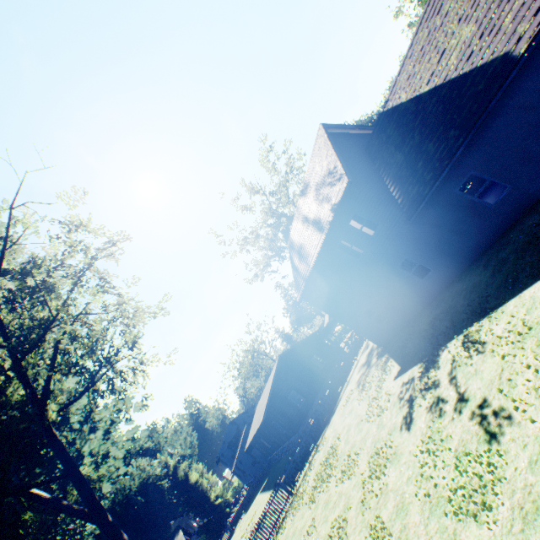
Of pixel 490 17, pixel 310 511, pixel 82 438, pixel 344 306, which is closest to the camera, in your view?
pixel 490 17

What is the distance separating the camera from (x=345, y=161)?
52.8 feet

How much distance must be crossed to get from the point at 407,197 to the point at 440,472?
11.1 meters

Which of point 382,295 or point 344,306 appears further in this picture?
point 344,306

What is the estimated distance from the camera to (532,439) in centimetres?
489

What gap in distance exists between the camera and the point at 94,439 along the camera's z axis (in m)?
15.6

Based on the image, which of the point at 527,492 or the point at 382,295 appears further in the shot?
the point at 382,295

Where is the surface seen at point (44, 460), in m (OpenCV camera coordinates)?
(-11.24, 9.47, 13.45)

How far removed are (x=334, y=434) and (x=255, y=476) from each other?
104ft

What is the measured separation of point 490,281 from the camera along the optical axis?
9930 millimetres

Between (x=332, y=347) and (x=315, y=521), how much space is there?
22.8m

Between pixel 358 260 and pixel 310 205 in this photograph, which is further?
pixel 310 205

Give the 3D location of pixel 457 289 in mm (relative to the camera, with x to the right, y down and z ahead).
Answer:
(8664, 915, 12461)

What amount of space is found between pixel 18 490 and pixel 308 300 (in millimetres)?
17655

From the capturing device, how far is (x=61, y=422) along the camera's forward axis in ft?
46.7

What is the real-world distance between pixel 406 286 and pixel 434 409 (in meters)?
8.42

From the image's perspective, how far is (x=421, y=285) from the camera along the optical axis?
49.4ft

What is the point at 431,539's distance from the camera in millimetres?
5672

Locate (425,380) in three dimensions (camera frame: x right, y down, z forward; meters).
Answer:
(5.86, 4.15, 10.17)

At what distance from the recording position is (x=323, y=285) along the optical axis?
19.5 meters

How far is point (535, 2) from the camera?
7.94m

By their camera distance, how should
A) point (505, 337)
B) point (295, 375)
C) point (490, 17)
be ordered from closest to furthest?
point (505, 337) < point (490, 17) < point (295, 375)

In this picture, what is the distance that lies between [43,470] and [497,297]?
21.9 metres
